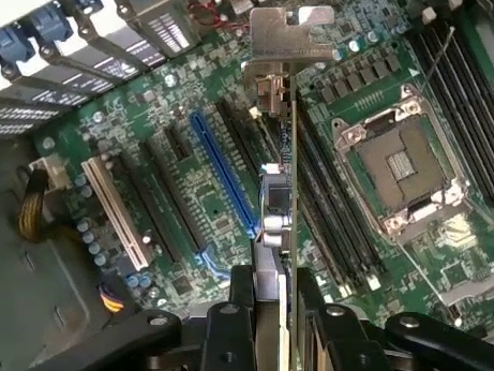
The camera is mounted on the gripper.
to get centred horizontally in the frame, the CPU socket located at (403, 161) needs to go left.
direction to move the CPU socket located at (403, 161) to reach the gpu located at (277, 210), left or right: left
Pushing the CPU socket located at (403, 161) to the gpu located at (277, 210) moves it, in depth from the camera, closer
